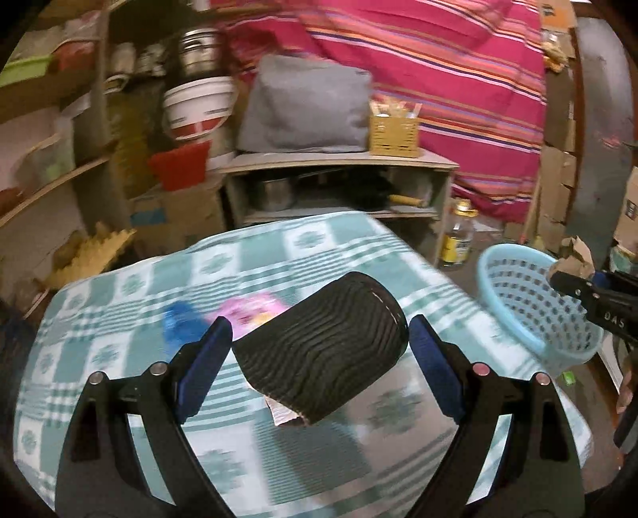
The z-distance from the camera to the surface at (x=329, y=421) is 170 mm.
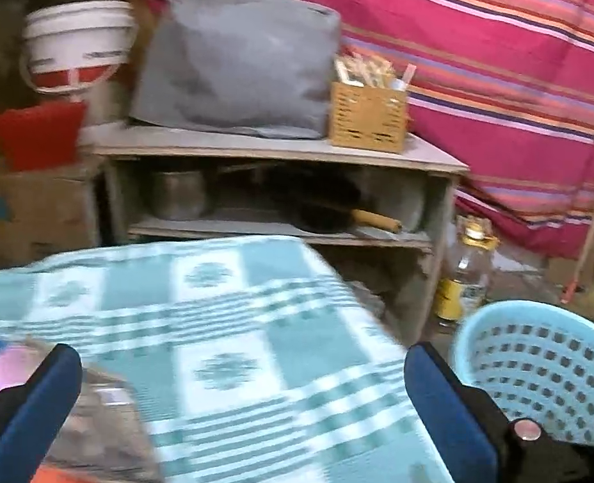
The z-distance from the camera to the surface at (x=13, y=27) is 771 mm.
